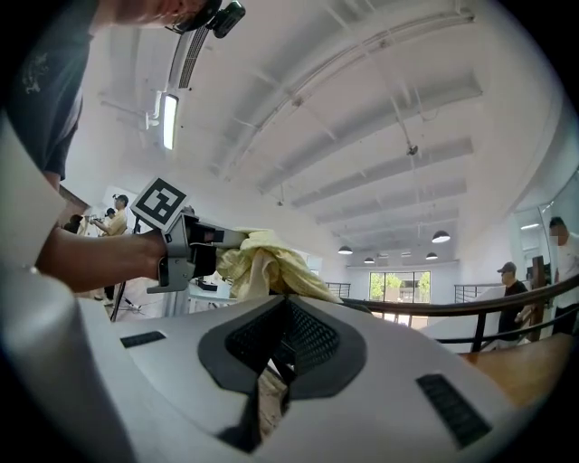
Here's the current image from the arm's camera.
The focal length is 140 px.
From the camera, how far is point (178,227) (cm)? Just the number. 15.3
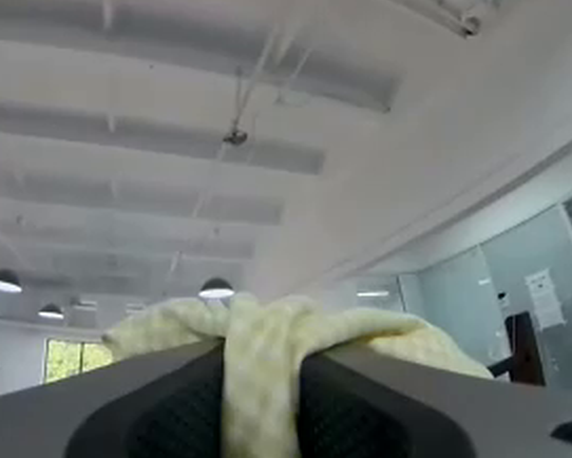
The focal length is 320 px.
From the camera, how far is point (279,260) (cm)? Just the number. 564.4
